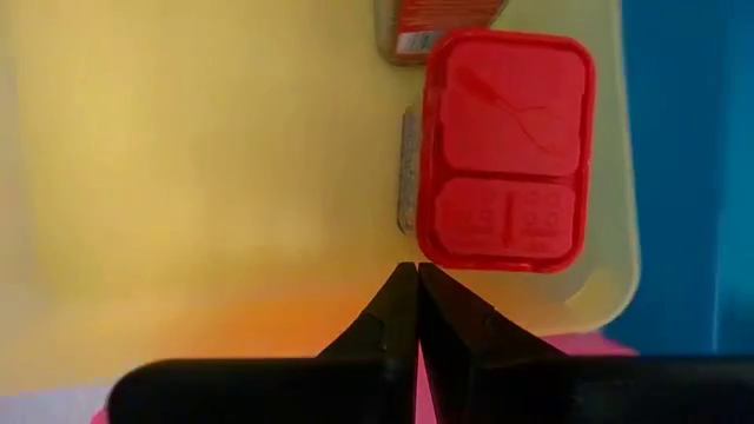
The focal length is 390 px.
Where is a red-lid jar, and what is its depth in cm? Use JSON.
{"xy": [498, 124], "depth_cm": 9.7}
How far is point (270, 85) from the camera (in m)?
0.182
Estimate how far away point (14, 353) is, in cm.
18.2
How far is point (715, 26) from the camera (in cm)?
18.8
